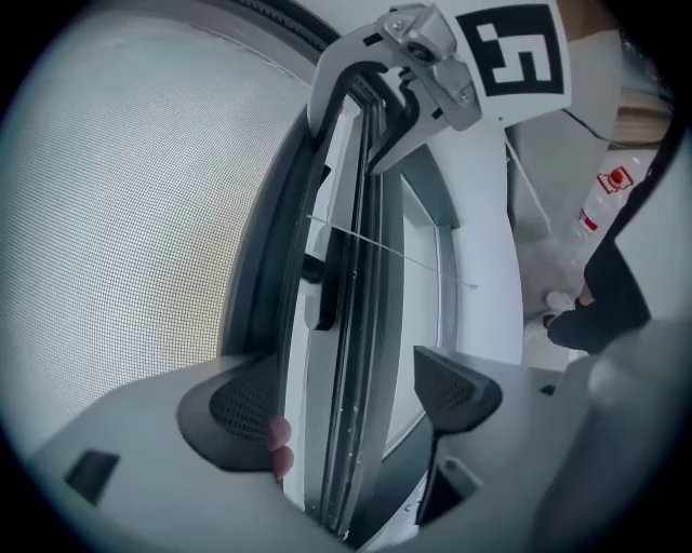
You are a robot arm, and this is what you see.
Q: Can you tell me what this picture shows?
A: A wide-angle view from a gripper shows its padded jaws around a dark-framed window with a mesh screen, with a black-and-white square marker at the top and part of a person off to the right.
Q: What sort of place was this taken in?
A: It looks like an indoor spot right beside a window.
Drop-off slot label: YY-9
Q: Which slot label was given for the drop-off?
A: YY-9
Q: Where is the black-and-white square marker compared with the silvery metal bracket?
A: The marker is right next to the bracket, on its right side.
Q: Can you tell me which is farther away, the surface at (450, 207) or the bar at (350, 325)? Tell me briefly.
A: The surface at (450, 207) is more distant.
